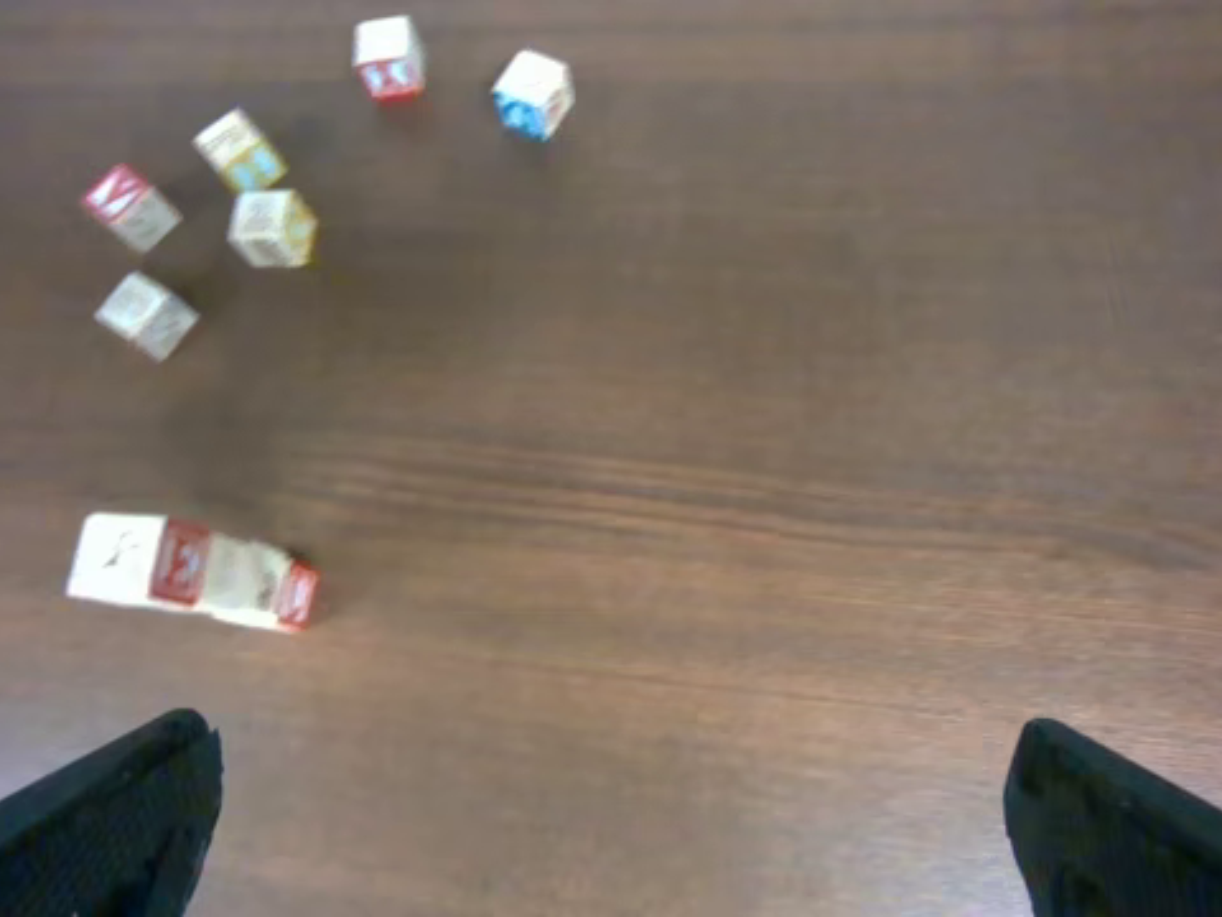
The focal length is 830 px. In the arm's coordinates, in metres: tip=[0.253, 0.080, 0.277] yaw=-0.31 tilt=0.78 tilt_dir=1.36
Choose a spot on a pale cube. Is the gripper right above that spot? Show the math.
Pale cube: pixel (273, 220)
Going straight down, the gripper lands at: (677, 756)
Error right in the image ≈ -0.211 m
Error up in the image ≈ 0.271 m
Image right, in the arm's axes = (cos(yaw), sin(yaw)) = (cos(-0.31), sin(-0.31)) = (0.952, -0.305)
Image up, in the arm's axes = (-sin(yaw), cos(yaw)) = (0.305, 0.952)
Move = error right × image right + error up × image up = -0.211 × (0.952, -0.305) + 0.271 × (0.305, 0.952) = (-0.118, 0.322) m
Goal = tip + move = (0.253, 0.080) + (-0.118, 0.322) = (0.135, 0.402) m
Distance to move = √((-0.118)² + 0.322²) = 0.343 m
Lined up (within 0.02 m)? 0.343 ≥ 0.02, so no
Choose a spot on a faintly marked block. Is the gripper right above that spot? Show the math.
Faintly marked block: pixel (143, 314)
Going straight down, the gripper lands at: (677, 756)
Error right in the image ≈ -0.276 m
Error up in the image ≈ 0.217 m
Image right, in the arm's axes = (cos(yaw), sin(yaw)) = (cos(-0.31), sin(-0.31)) = (0.952, -0.305)
Image up, in the arm's axes = (-sin(yaw), cos(yaw)) = (0.305, 0.952)
Move = error right × image right + error up × image up = -0.276 × (0.952, -0.305) + 0.217 × (0.305, 0.952) = (-0.197, 0.291) m
Goal = tip + move = (0.253, 0.080) + (-0.197, 0.291) = (0.056, 0.371) m
Distance to move = √((-0.197)² + 0.291²) = 0.351 m
Lined up (within 0.02 m)? 0.351 ≥ 0.02, so no
